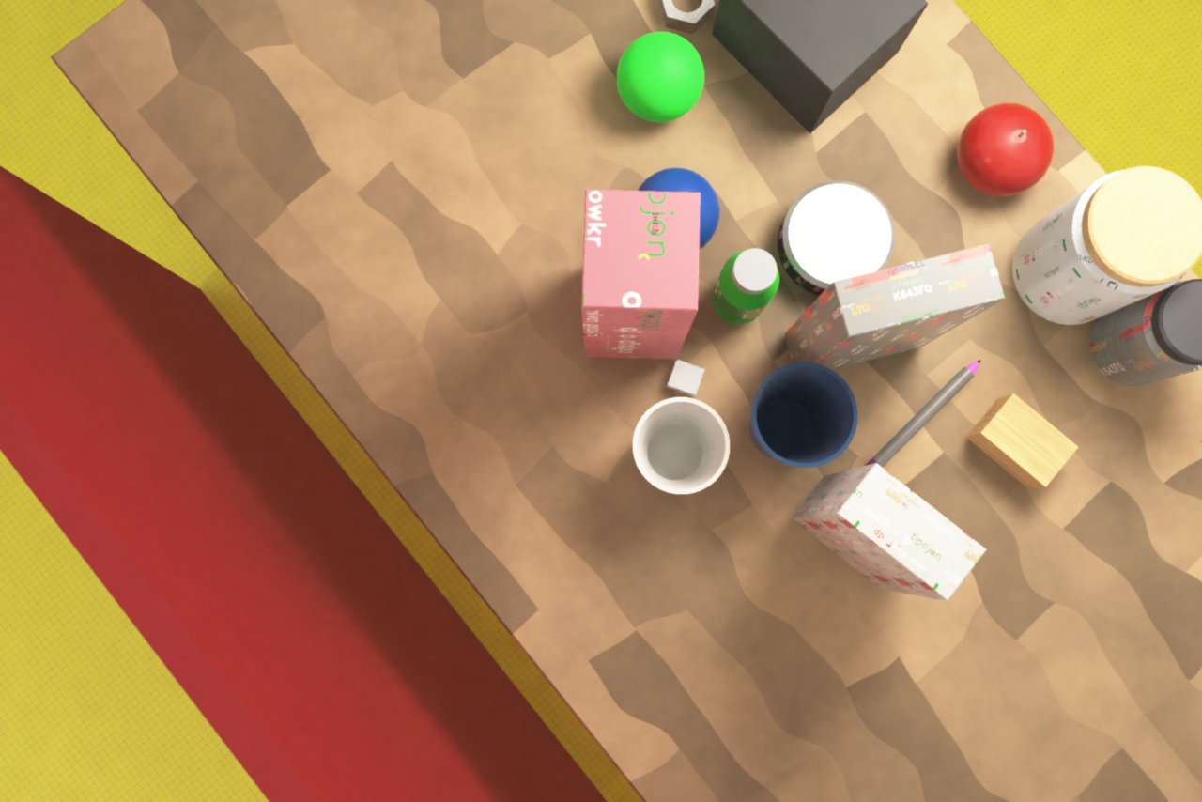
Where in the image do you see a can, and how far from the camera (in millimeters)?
[835,235], 902 millimeters

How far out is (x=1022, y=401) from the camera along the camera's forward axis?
2.910 ft

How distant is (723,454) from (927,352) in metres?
0.201

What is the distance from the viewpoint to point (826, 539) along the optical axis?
0.878 m

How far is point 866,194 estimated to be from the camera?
906 mm

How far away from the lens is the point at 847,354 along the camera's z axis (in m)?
0.839

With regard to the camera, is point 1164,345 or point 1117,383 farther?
point 1117,383

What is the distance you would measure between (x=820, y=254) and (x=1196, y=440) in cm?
32.5

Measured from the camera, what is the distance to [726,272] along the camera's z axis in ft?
2.813

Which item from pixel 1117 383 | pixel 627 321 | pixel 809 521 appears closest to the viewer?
pixel 627 321

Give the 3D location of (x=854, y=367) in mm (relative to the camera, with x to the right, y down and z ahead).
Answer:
(195, -26, 926)

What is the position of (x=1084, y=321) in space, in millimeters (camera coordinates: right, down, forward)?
(367, -60, 912)

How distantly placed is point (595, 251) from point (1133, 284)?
1.189 feet

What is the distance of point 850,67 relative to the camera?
85.9cm

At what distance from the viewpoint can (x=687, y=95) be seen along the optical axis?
0.897 meters

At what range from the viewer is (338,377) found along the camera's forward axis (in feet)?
3.034

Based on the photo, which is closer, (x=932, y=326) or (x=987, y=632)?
(x=932, y=326)

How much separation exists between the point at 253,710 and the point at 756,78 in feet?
1.985

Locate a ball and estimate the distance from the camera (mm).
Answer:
(660,77), 885 mm
